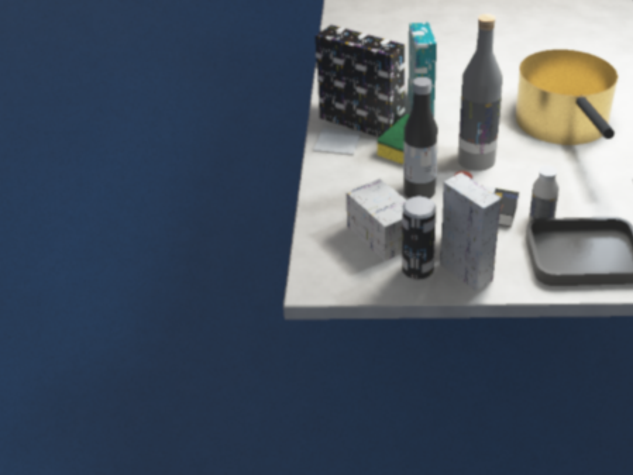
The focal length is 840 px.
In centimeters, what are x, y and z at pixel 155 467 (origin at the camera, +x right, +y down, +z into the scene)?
(-38.7, 55.8, 217.5)

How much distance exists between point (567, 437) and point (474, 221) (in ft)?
3.663

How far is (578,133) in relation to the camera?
1609 millimetres

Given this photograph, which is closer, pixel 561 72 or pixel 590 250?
pixel 590 250

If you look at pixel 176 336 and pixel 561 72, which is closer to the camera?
pixel 561 72

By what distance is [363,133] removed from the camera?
169.8 cm

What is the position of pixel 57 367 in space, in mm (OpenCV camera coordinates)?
(-706, 351, 2450)

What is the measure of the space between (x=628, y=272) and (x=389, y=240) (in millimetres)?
385

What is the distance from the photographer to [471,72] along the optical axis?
1.462 metres

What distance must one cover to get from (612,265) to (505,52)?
0.766 meters

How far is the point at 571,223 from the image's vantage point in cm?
141.6

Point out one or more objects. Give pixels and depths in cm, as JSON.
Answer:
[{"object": "tile", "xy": [337, 141], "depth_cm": 166.9}, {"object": "box", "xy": [422, 58], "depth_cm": 164.3}, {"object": "bottle", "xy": [481, 102], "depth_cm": 148.0}]

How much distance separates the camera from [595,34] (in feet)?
6.551

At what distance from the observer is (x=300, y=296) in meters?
1.344

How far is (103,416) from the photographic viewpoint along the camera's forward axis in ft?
7.568

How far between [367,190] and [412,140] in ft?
0.394

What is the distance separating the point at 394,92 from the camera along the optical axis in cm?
160.8
